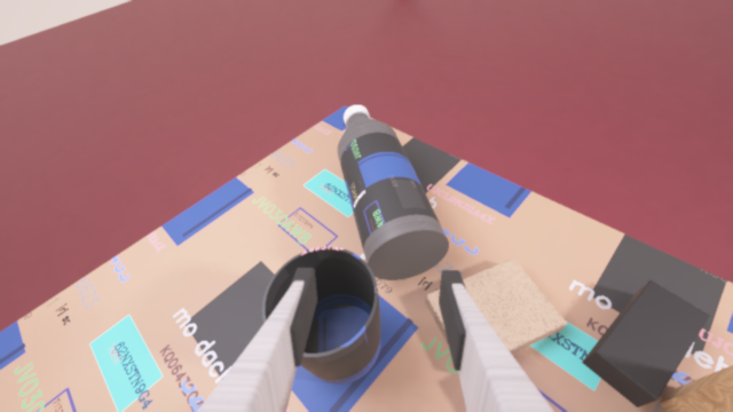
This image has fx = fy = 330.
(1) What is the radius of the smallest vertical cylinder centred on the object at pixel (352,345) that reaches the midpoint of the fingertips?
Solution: ~50 millimetres.
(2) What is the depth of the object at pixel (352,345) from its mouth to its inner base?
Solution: ~77 millimetres.
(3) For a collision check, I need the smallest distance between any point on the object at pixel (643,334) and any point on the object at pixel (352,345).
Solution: ~137 millimetres.
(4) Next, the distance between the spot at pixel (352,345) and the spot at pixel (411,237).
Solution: ~91 millimetres.
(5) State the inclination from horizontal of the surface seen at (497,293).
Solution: ~0°.
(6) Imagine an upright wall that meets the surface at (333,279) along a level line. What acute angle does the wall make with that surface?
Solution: ~3°.
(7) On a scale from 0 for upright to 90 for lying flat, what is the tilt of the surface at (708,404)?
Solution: ~0°.
